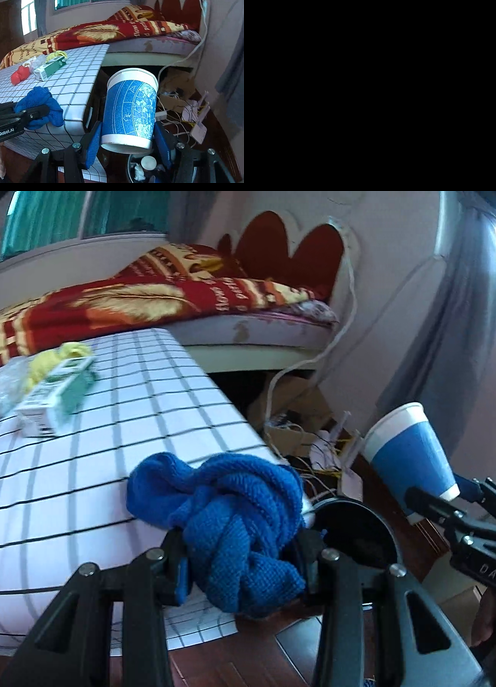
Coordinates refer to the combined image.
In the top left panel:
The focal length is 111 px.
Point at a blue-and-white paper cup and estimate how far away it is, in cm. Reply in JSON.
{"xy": [131, 107], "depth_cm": 10.0}
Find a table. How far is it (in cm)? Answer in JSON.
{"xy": [83, 71], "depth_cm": 31.8}
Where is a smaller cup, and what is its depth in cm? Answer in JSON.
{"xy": [148, 164], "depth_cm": 39.7}
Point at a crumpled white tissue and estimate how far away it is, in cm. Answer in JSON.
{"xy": [139, 171], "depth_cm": 42.9}
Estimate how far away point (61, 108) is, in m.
0.162
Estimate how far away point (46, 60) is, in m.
0.370
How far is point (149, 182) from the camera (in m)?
0.393
